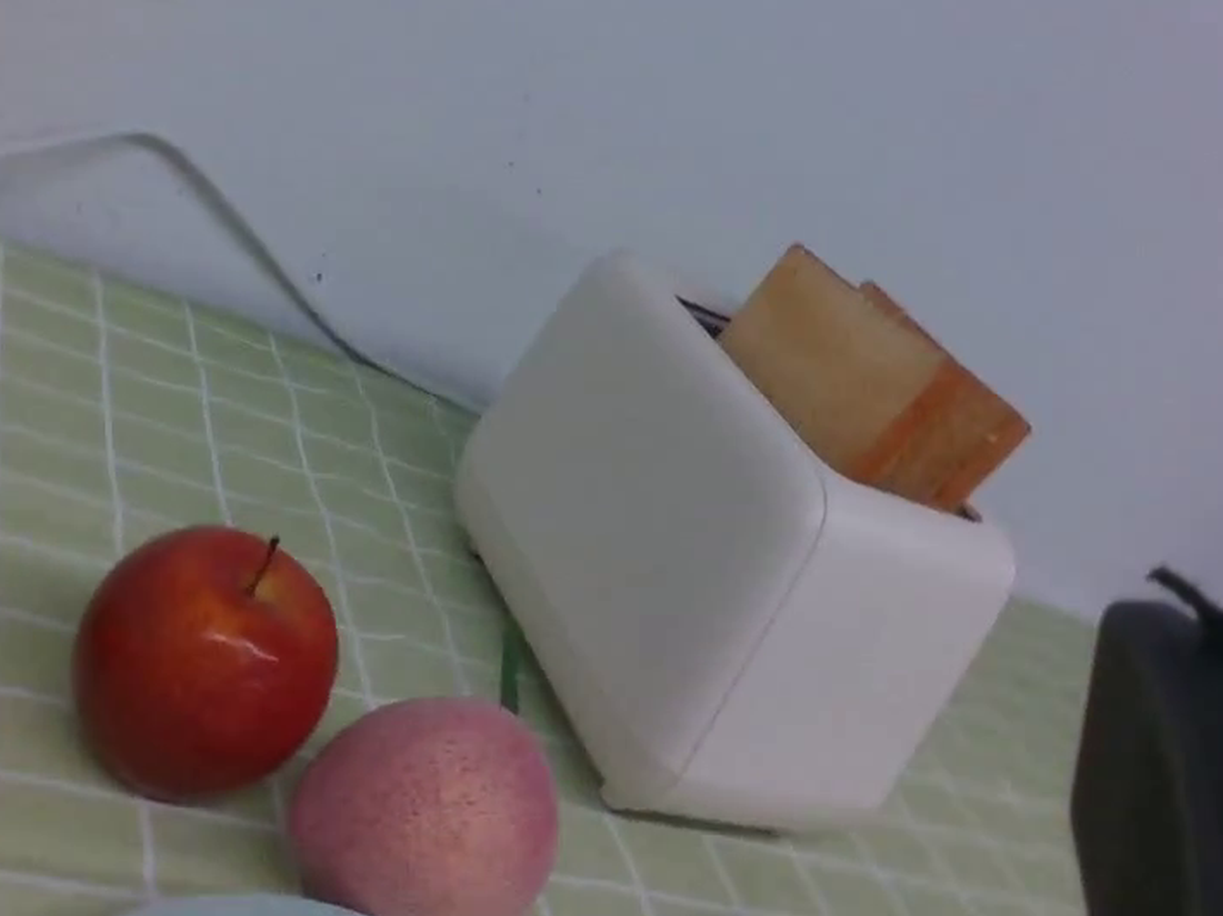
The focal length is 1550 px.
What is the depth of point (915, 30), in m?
0.90
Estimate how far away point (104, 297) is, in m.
0.77
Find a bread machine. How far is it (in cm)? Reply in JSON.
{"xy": [689, 574], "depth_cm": 58.5}
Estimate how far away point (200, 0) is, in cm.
77.2
